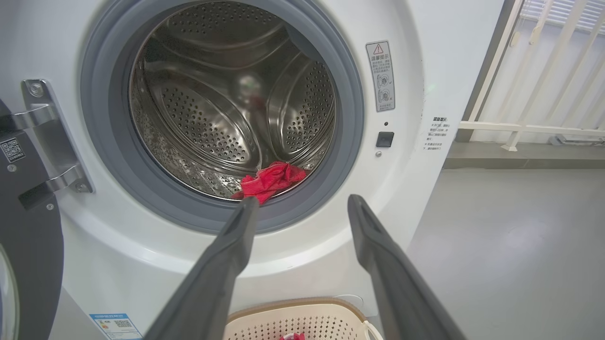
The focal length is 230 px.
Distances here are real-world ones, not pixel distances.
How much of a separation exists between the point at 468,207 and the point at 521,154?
69.8 cm

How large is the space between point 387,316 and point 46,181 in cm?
34.2

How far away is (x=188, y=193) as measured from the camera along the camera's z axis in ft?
1.210

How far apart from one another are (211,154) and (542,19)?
1.662 m

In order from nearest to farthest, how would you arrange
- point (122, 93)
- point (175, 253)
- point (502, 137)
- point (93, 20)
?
point (93, 20) < point (122, 93) < point (175, 253) < point (502, 137)

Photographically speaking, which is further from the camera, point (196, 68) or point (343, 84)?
point (196, 68)

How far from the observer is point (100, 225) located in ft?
0.993

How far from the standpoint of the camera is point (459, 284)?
2.050 feet

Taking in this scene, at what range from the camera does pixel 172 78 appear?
544 mm

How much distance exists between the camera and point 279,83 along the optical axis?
575 mm

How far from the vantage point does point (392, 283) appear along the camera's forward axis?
0.207 feet

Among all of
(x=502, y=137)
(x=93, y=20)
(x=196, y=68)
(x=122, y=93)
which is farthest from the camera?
(x=502, y=137)

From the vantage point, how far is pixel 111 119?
250 millimetres

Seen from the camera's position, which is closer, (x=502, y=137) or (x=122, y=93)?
(x=122, y=93)

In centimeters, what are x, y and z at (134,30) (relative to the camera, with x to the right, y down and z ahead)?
(-15.7, -12.8, 20.8)

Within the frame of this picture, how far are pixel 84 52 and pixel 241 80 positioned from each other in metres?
0.389

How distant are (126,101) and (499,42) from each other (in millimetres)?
1558

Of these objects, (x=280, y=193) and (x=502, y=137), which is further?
(x=502, y=137)

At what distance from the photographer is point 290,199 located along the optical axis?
0.384 m

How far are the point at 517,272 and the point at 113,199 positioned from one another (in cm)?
101.6

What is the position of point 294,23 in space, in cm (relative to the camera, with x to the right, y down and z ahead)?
(-0.7, -14.1, 22.6)

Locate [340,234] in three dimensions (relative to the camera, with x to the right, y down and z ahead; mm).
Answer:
(63, 115, 381)

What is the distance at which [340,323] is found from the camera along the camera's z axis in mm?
439
